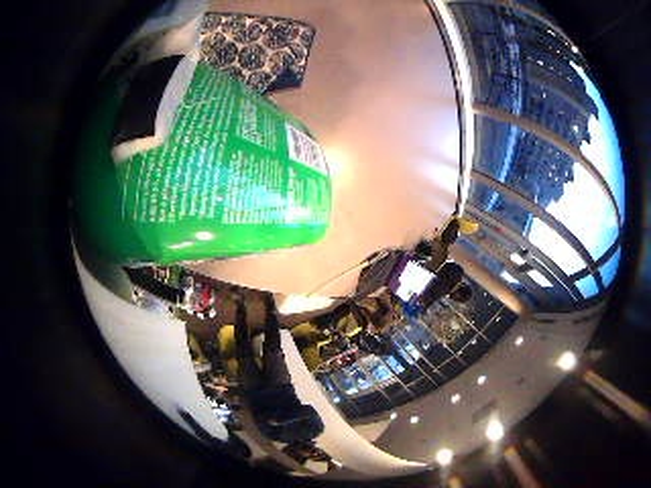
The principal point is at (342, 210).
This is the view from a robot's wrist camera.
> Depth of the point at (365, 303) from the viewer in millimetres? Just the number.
1499
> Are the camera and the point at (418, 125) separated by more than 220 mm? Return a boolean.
true
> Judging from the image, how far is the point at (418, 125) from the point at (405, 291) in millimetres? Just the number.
857
